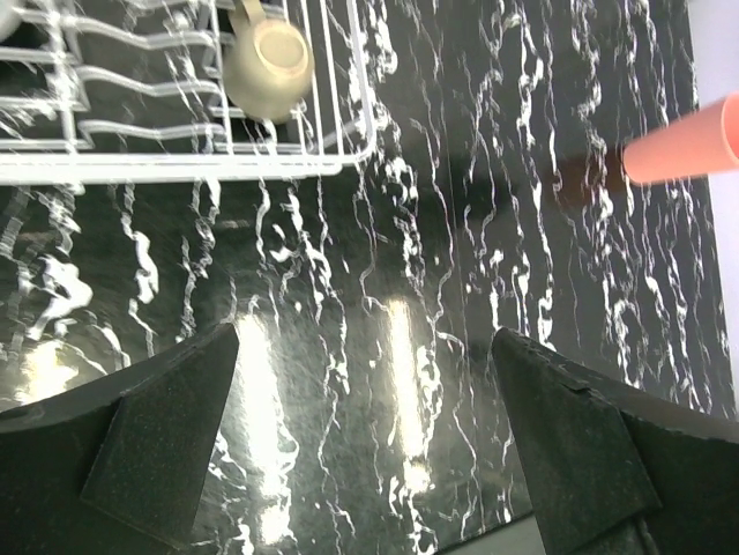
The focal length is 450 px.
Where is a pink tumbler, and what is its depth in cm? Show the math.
Position in the image: (699, 145)
Opposite edges: (676, 120), (701, 173)
Span in pixels = √((701 − 676)² + (173 − 120)²) = 59 px
Actual span ≈ 7.6 cm
Depth = focal length × actual span / span in pixels = 450 × 7.6 / 59 = 58.0 cm
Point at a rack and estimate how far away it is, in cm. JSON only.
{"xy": [113, 97], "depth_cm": 34.1}
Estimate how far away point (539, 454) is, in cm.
11.2
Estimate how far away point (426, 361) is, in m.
0.454
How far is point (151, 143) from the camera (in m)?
0.352
